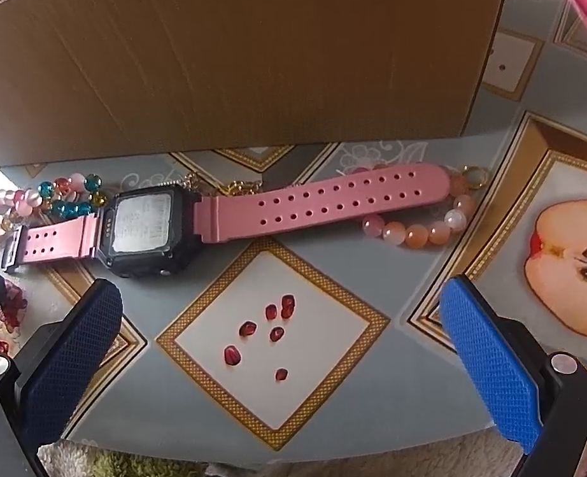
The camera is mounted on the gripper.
Tell me how far into the scene the patterned table @ x=324, y=400 sits, measured from the camera. In m, please.
0.140 metres
What's the range from the camera to the point at x=249, y=368, in m?
0.147 metres
how far away is the patterned table @ x=324, y=400 from the open cardboard box @ x=209, y=37
In m, please.
0.142 metres
The pink watch @ x=171, y=228 — depth, in m?
0.162 metres
